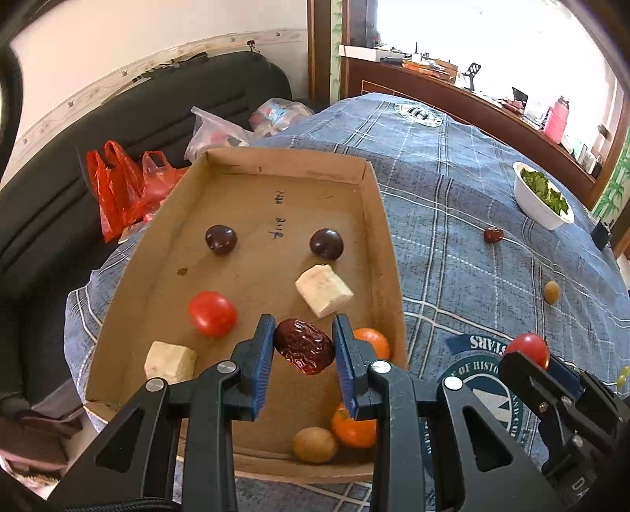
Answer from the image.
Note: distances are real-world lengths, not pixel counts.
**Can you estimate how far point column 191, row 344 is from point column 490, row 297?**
27.5 cm

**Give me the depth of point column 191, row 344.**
16.0 cm

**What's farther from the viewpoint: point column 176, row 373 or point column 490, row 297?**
point column 490, row 297

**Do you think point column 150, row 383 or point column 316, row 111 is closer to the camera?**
point column 150, row 383

